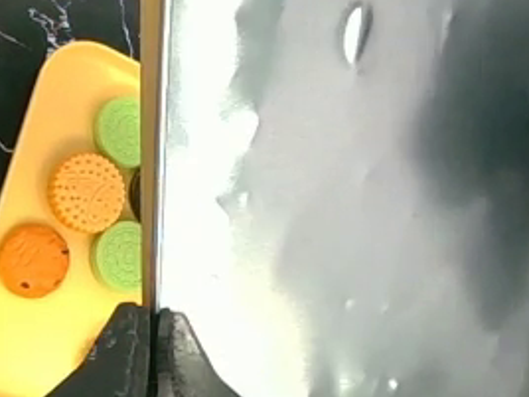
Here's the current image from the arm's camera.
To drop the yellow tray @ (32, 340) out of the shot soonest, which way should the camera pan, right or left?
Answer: right
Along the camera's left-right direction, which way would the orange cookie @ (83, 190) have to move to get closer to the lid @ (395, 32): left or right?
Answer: right
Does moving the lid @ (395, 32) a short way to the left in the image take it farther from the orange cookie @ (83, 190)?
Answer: no
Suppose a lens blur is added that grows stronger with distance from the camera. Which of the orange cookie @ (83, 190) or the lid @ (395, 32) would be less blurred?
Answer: the lid
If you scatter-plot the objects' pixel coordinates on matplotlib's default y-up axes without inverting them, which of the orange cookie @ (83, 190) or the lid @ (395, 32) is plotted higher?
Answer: the orange cookie
